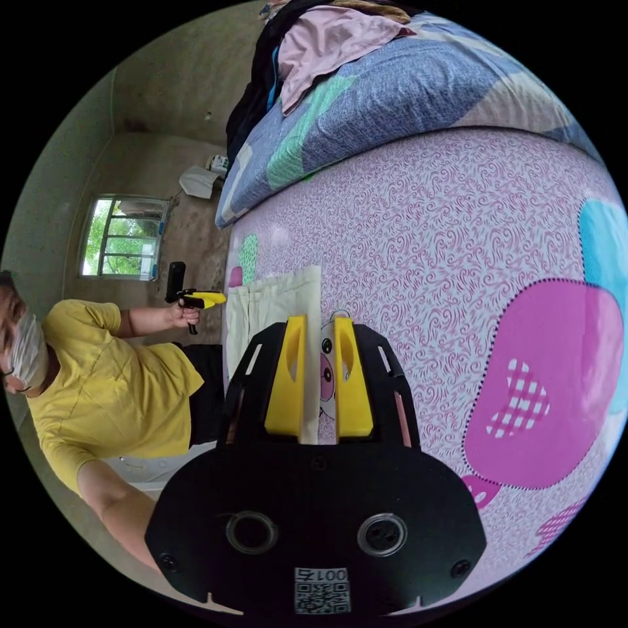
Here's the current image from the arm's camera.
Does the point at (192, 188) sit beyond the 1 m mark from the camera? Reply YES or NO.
YES
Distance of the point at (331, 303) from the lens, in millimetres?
approximately 269 mm
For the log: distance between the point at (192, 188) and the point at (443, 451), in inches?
approximately 136.4 in
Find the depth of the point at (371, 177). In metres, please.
approximately 0.208 m
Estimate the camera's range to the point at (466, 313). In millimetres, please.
approximately 136 mm
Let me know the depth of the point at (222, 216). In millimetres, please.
approximately 601 mm
